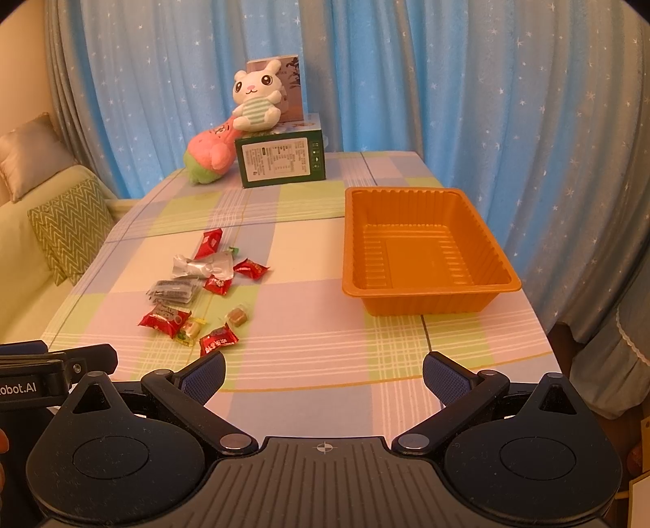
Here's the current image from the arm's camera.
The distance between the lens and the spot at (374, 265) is 46 cm.
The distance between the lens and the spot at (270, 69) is 61 cm.
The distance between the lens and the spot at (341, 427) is 28 cm.
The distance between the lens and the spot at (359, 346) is 35 cm.
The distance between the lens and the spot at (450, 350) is 33 cm.
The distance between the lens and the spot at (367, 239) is 51 cm.
